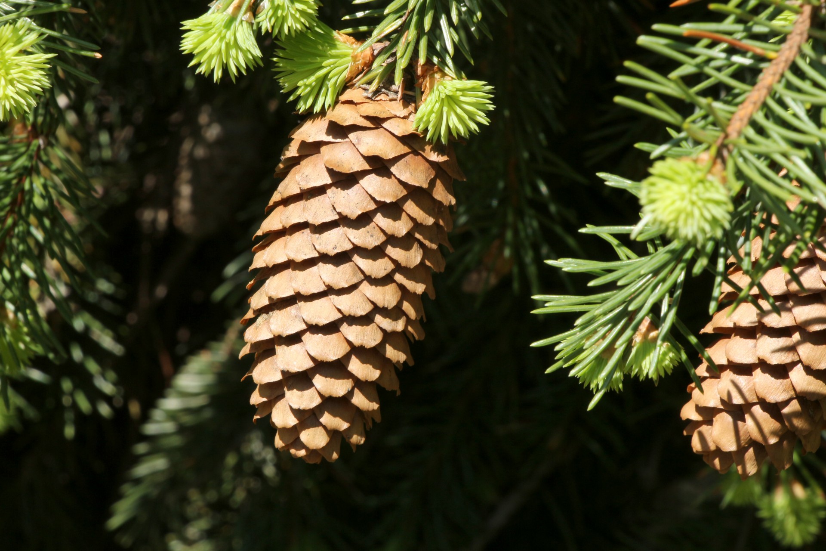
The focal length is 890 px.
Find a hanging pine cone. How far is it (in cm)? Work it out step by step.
Position in the image: (343, 270)
Opposite edges: (300, 455), (383, 95)
Span in pixels = sqrt((383 - 300)**2 + (455 - 95)**2) = 369 px
True span ~ 11.1 cm
Distance = focal length * true span / span in pixels = 890 * 11.1 / 369 = 26.8 cm
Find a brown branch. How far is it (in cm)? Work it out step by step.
Position in the image: (769, 77)
Opposite edges: (721, 150), (810, 4)
Span in pixels = sqrt((810 - 721)**2 + (150 - 4)**2) = 171 px
True span ~ 4.3 cm
Distance = focal length * true span / span in pixels = 890 * 4.3 / 171 = 22.4 cm
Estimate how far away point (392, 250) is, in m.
0.27
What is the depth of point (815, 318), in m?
0.24
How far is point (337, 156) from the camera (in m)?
0.27
